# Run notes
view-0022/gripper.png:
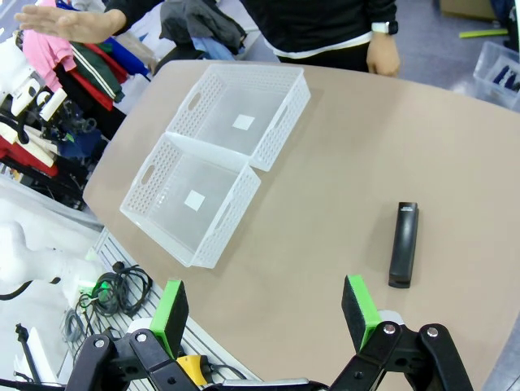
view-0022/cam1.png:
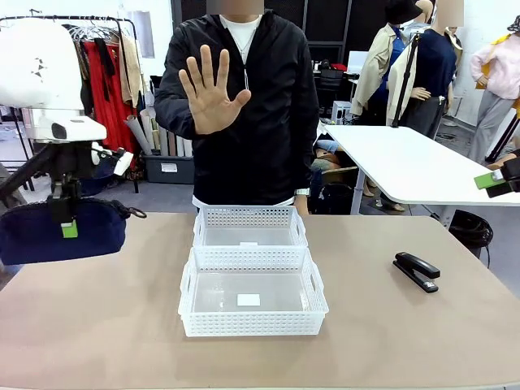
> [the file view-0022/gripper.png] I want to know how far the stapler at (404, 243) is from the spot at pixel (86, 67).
1818 mm.
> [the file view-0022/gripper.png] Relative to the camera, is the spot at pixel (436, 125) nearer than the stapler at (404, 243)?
No.
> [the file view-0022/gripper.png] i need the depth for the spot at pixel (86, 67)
1402 mm.
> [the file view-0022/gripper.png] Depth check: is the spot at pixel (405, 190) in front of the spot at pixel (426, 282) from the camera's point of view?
No.
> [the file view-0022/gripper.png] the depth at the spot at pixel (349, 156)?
495 mm.
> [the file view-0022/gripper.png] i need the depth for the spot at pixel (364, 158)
480 mm.
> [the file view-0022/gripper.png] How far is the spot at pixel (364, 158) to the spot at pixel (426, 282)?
229 mm.
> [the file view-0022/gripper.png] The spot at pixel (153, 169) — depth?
677 mm.
